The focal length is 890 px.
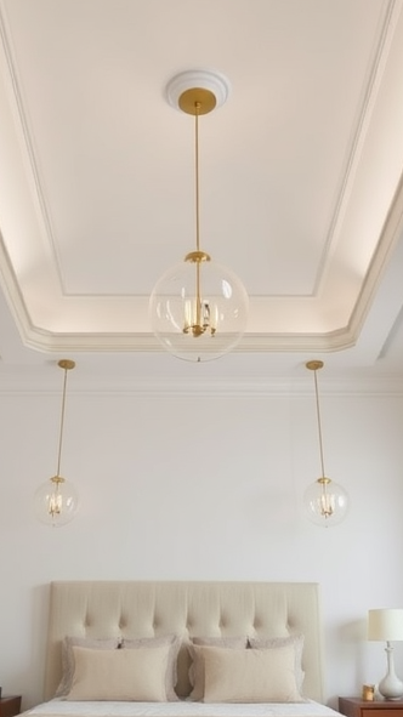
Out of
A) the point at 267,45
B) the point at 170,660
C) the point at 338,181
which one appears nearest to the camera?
the point at 267,45

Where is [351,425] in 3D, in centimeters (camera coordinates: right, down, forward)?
(107, 47, 647)

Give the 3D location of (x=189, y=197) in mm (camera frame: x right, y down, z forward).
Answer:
(-59, -838, 4565)

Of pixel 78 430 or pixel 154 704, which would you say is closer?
pixel 154 704

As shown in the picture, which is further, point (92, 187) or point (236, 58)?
point (92, 187)

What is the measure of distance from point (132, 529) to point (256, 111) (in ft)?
10.9

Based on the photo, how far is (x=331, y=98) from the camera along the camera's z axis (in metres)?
3.78

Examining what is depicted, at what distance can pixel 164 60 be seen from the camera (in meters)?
3.55

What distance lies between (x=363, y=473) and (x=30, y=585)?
7.82 ft

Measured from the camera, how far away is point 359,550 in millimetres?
6218

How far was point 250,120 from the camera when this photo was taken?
394cm

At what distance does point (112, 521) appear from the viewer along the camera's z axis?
6218 mm

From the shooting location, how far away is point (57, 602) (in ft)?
19.6

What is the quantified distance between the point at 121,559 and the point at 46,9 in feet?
13.0

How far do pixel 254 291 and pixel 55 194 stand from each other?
1.68 meters

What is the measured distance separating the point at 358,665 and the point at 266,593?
0.73 m

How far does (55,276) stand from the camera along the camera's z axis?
5423 mm

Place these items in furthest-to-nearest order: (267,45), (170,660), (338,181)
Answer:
(170,660) → (338,181) → (267,45)

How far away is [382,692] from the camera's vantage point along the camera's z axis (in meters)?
5.65

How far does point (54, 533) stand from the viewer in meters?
6.17

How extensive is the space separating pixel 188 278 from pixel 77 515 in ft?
11.0

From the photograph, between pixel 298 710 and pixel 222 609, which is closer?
pixel 298 710

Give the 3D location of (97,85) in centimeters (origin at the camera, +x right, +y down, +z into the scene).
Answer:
(-44, -116, 368)
